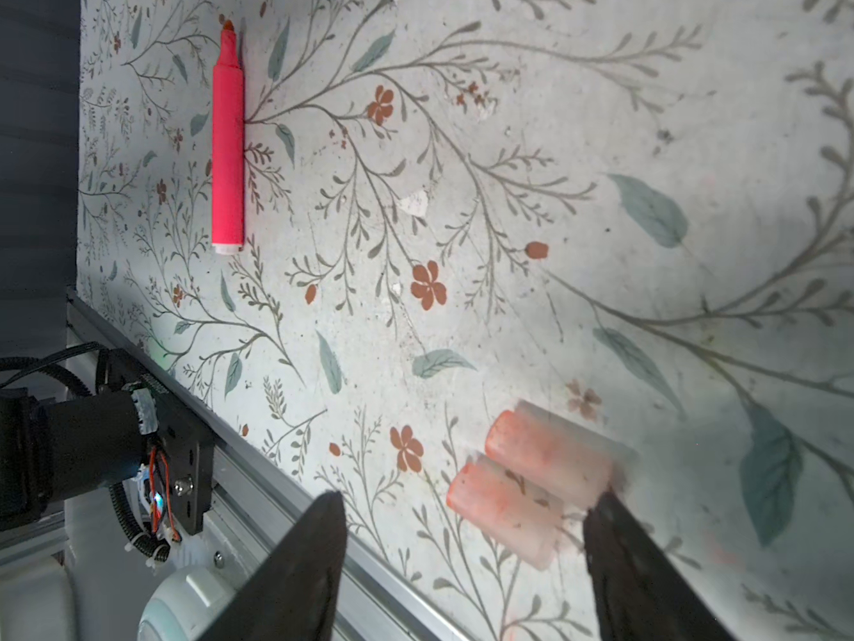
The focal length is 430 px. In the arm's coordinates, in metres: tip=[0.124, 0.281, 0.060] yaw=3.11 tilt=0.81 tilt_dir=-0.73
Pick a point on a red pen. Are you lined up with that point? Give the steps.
Red pen: at (227, 71)
Spot straight below the gripper: (549, 457)
Offset right in the image ~ -0.190 m
Offset up in the image ~ 0.157 m
Image right, in the arm's axes = (cos(yaw), sin(yaw)) = (cos(3.11), sin(3.11)) = (-1.000, 0.032)
Image up, in the arm's axes = (-sin(yaw), cos(yaw)) = (-0.032, -1.000)
Move = offset right * image right + offset up * image up = -0.190 * (-1.000, 0.032) + 0.157 * (-0.032, -1.000) = (0.185, -0.163) m
Target = tip + move = (0.124, 0.281) + (0.185, -0.163) = (0.309, 0.118) m
Length of the move = sqrt(0.185**2 + (-0.163)**2) = 0.247 m
Lined up (within 0.02 m)? 0.247 >= 0.02, so no
